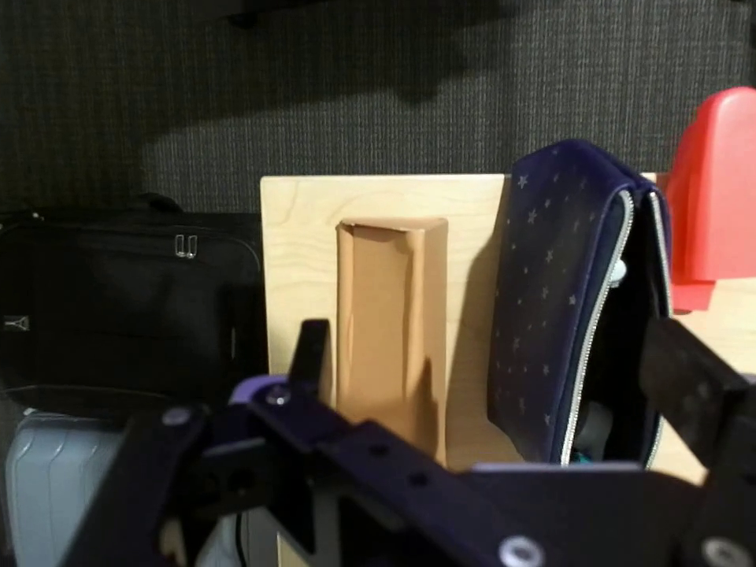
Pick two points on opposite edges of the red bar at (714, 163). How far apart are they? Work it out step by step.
Real size: about 10.5 cm
Opposite edges: (714, 94), (714, 284)
Size in the image = 284 - 94 = 190 px
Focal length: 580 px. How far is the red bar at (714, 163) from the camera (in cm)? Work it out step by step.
Depth = focal length * real size / size in the image = 580 * 10.5 / 190 = 32.1 cm
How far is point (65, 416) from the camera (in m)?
1.034
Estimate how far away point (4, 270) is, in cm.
93.3
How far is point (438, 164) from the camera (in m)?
1.093
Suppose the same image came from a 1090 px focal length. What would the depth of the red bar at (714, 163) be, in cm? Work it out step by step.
Depth = focal length * real size / size in the image = 1090 * 10.5 / 190 = 60.2 cm
